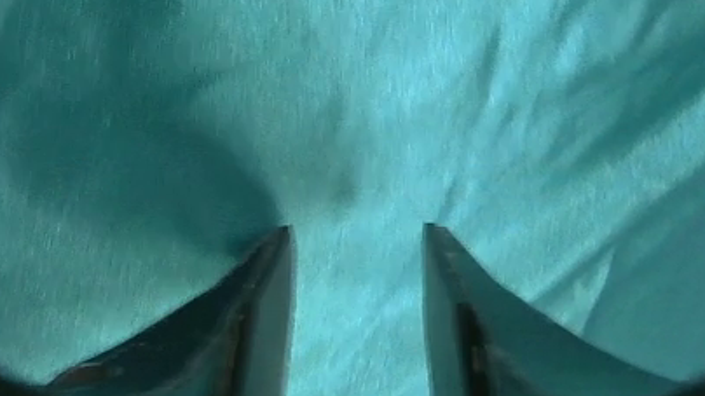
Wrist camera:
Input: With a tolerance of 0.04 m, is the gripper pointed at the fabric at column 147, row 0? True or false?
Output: False
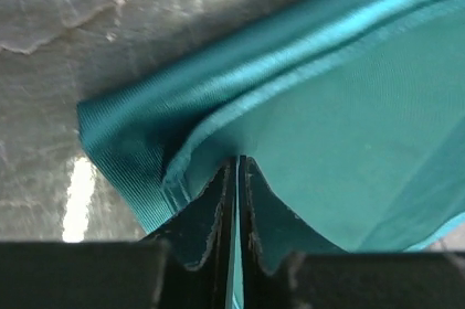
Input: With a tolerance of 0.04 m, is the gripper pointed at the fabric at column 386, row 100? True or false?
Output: False
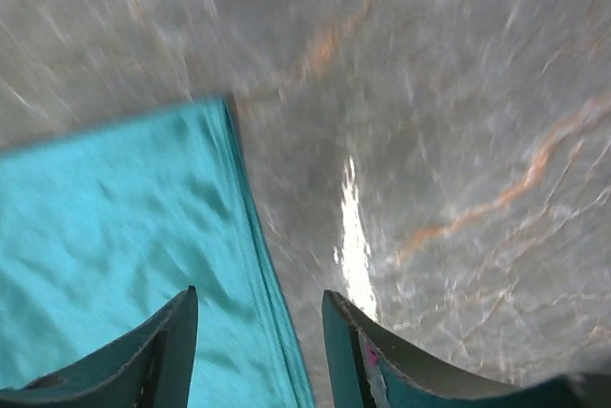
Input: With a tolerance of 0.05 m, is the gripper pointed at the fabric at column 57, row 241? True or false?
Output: False
